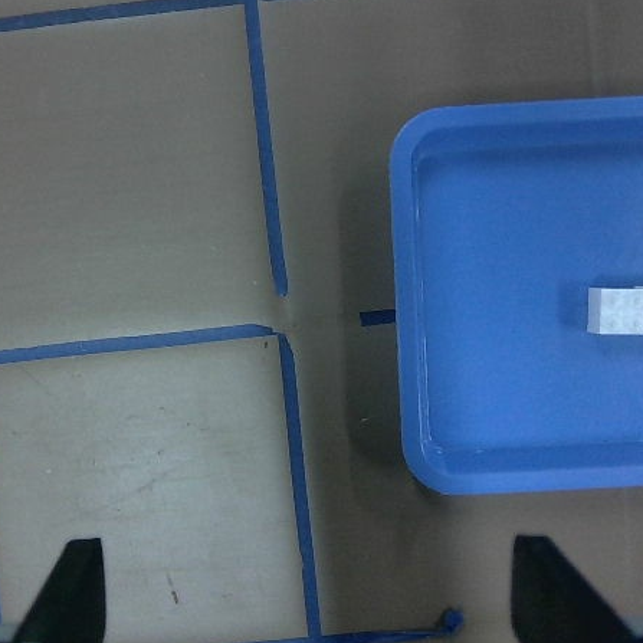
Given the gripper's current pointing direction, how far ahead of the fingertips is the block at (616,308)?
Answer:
307 millimetres
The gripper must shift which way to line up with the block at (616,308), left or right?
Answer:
right
